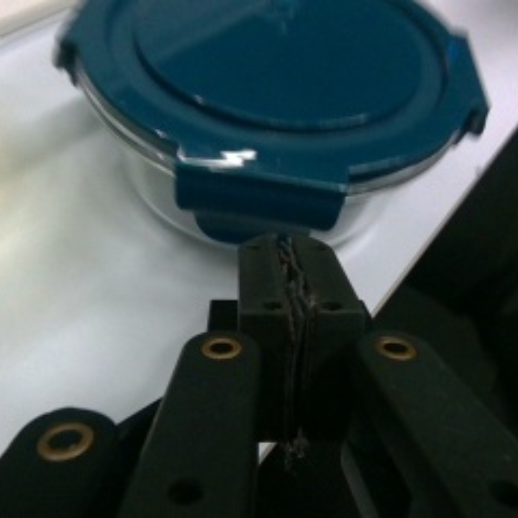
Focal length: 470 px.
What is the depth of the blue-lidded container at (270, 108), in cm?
16.4
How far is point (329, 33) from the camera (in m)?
0.179
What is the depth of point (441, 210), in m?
0.225
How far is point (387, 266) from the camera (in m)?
0.202
